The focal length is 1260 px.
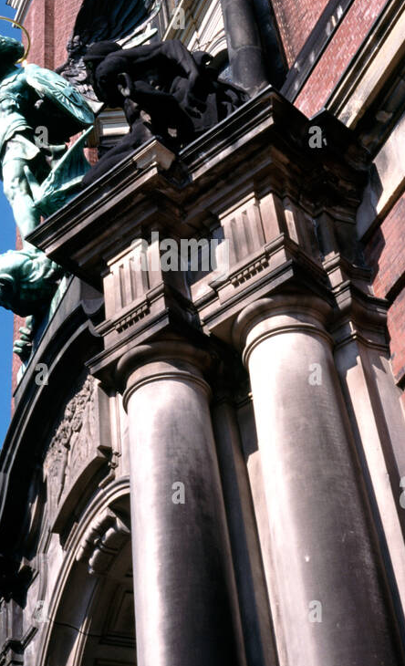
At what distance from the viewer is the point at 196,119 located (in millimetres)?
9430

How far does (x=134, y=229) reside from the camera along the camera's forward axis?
878 centimetres

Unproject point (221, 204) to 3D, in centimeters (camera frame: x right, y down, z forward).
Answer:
(13, -88, 862)

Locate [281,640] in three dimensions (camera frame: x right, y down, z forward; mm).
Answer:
(440, 1720, 7124)

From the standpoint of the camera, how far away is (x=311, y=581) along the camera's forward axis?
6.56 meters

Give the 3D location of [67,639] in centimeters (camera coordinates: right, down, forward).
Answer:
(-109, 249, 1032)

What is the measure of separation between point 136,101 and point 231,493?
128 inches

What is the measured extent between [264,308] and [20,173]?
616 centimetres

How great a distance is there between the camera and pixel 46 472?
10998mm

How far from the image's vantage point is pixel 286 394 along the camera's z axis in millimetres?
7292

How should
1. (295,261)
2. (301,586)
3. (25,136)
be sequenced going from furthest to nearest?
(25,136) → (295,261) → (301,586)

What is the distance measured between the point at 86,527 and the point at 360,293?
328cm

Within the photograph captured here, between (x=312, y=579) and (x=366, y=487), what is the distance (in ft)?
2.99

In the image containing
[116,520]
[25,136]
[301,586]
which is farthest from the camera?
[25,136]

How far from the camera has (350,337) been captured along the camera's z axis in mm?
7889

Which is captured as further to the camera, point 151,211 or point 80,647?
point 80,647

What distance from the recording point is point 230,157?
27.7 ft

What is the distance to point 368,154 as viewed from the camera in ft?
28.8

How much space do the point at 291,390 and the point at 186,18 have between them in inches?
346

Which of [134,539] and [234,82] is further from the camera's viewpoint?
[234,82]

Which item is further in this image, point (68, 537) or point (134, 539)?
point (68, 537)

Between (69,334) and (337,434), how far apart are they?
387cm

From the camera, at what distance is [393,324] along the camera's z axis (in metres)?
8.07
